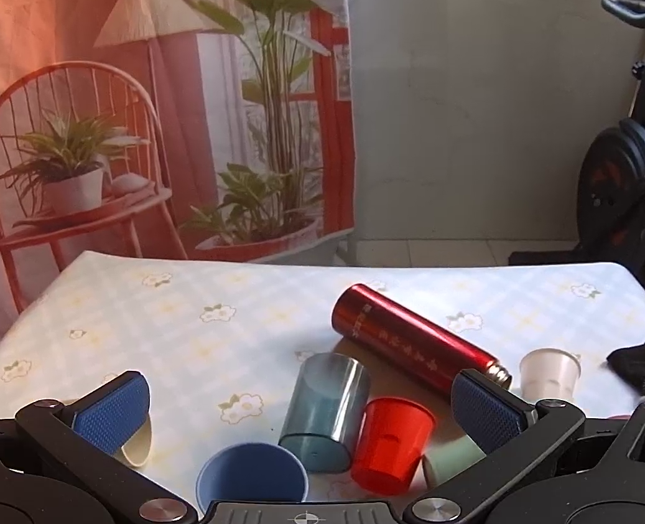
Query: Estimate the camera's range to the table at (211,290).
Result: Approx. 62.6 cm.
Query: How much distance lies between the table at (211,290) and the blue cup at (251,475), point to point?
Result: Approx. 35.8 cm.
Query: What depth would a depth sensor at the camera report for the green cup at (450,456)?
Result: Approx. 33.0 cm.
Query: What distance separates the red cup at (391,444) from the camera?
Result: Approx. 35.0 cm.
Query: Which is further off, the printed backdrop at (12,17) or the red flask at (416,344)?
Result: The printed backdrop.
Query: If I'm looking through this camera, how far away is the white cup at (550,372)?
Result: Approx. 39.2 cm.
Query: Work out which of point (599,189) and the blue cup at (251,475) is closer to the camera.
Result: The blue cup at (251,475).
